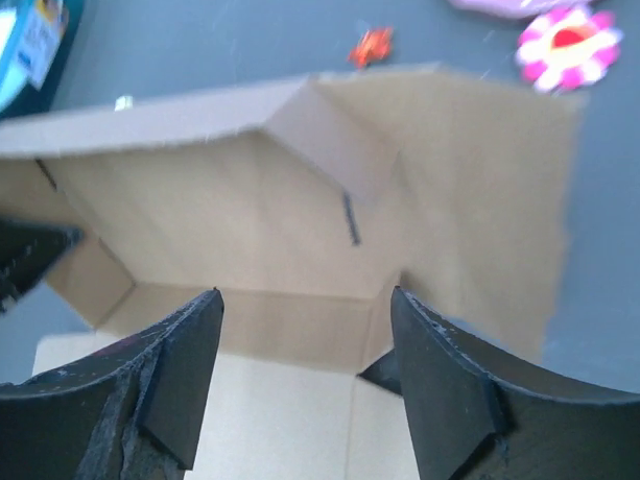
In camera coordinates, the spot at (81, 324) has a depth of 42 cm.
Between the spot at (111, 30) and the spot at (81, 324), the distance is 41 cm.
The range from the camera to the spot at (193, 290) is 39 cm.
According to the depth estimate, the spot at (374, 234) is 27 cm from the camera.
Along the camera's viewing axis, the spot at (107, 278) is 38 cm out.
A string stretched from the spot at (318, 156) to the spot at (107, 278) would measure 30 cm.
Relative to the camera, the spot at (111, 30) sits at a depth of 56 cm.
